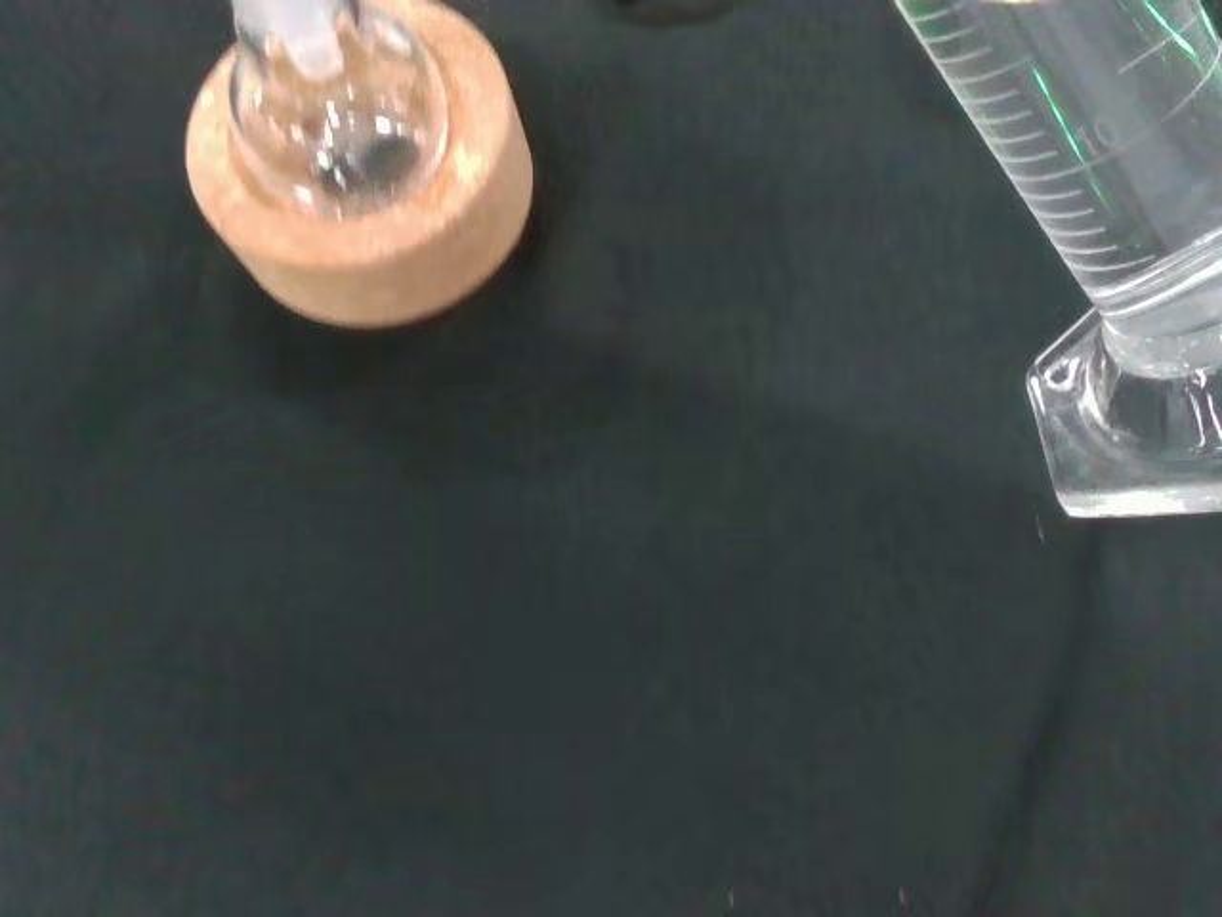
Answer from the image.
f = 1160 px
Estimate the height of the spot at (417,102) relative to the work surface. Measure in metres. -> 0.036 meters.
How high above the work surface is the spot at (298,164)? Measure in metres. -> 0.036 meters.
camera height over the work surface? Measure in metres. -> 0.256 meters.
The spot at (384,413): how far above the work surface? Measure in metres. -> 0.000 meters.
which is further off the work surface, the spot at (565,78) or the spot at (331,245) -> The spot at (331,245).
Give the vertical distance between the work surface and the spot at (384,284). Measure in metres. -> 0.016 meters.
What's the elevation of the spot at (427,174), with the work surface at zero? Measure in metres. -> 0.029 meters.
